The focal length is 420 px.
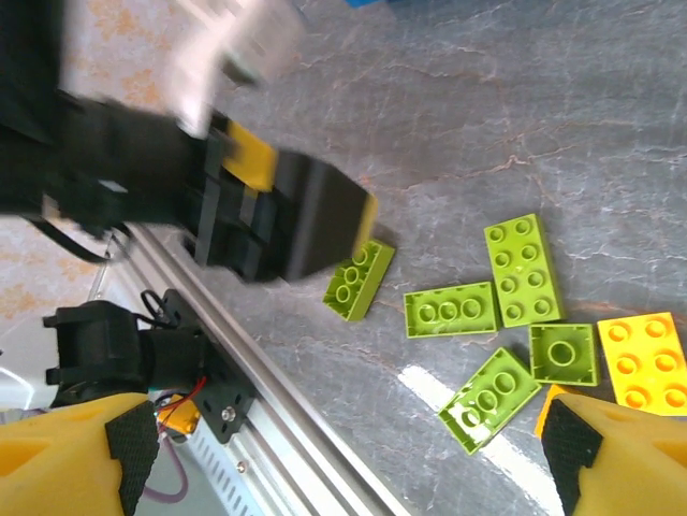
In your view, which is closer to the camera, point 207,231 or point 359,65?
point 207,231

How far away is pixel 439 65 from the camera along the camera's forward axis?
32.6 cm

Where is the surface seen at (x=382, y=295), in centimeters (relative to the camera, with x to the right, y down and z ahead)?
(2.7, 3.2, 32.9)

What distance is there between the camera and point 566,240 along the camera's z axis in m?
0.252

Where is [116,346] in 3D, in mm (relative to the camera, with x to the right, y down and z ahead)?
(-198, 79, 357)

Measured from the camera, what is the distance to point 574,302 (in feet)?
0.803

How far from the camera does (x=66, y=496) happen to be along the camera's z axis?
66 mm

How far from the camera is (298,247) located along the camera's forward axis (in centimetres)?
19.4

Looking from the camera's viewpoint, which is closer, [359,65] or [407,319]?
[407,319]

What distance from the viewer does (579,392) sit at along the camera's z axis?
9.06 inches

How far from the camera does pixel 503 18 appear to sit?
298mm

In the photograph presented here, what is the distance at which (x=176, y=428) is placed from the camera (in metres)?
0.459

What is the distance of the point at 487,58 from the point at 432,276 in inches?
6.41

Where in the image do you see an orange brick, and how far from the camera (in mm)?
[649, 360], 204 mm

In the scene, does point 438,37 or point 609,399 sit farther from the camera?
point 438,37

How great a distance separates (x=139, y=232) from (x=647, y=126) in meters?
0.603

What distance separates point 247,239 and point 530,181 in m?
0.187

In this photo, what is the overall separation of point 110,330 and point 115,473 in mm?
326
